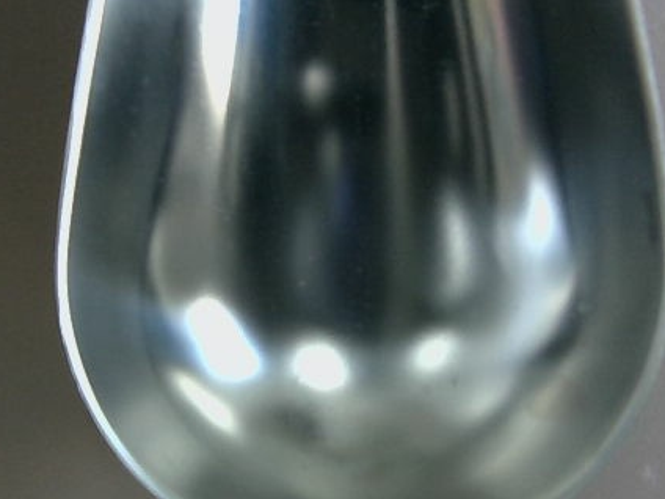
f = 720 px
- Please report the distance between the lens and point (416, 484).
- ~13.2 cm
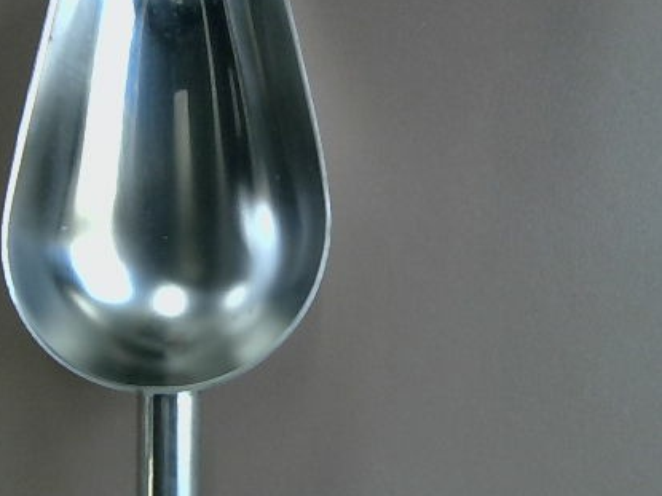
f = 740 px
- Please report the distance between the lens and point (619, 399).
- ~25.2 cm
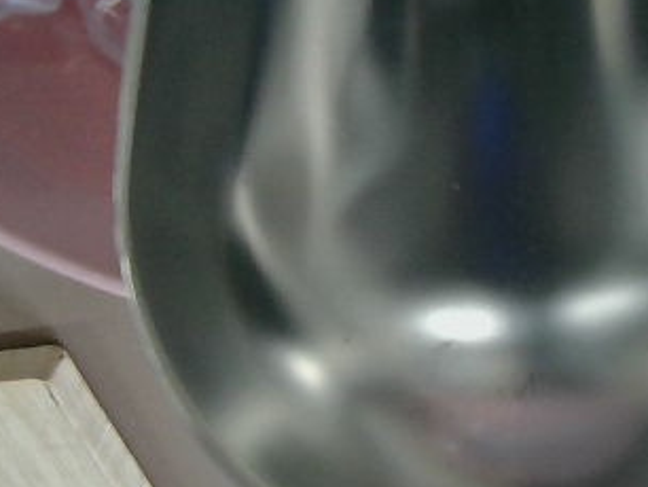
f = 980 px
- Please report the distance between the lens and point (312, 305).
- ~12.5 cm
